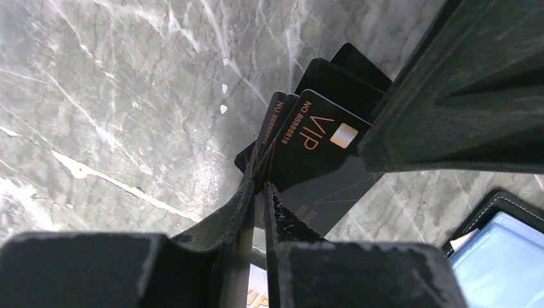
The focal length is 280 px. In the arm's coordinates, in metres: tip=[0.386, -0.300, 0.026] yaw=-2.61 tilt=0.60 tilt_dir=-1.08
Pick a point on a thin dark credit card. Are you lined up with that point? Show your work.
Thin dark credit card: pixel (320, 176)
Where the gripper would land if lowered straight down: (260, 179)
Gap right in the image ≈ 0.032 m
Gap up in the image ≈ 0.007 m
Image right, in the arm's axes = (cos(yaw), sin(yaw)) = (cos(-2.61), sin(-2.61)) = (-0.862, -0.507)
Image up, in the arm's axes = (-sin(yaw), cos(yaw)) = (0.507, -0.862)
Move = gap right · image right + gap up · image up = 0.032 · (-0.862, -0.507) + 0.007 · (0.507, -0.862) = (-0.024, -0.022) m
Goal = tip + move = (0.386, -0.300) + (-0.024, -0.022) = (0.362, -0.322) m
Distance to move = √((-0.024)² + (-0.022)²) = 0.033 m
Lined up (within 0.02 m)? 0.033 ≥ 0.02, so no
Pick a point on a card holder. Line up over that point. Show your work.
Card holder: pixel (499, 201)
Where the gripper would land if lowered straight down: (260, 179)
Gap right in the image ≈ 0.146 m
Gap up in the image ≈ -0.015 m
Image right, in the arm's axes = (cos(yaw), sin(yaw)) = (cos(-2.61), sin(-2.61)) = (-0.862, -0.507)
Image up, in the arm's axes = (-sin(yaw), cos(yaw)) = (0.507, -0.862)
Move = gap right · image right + gap up · image up = 0.146 · (-0.862, -0.507) + (-0.015) · (0.507, -0.862) = (-0.133, -0.061) m
Goal = tip + move = (0.386, -0.300) + (-0.133, -0.061) = (0.253, -0.361) m
Distance to move = √((-0.133)² + (-0.061)²) = 0.146 m
Already lined up (within 0.02 m)? 0.146 ≥ 0.02, so no
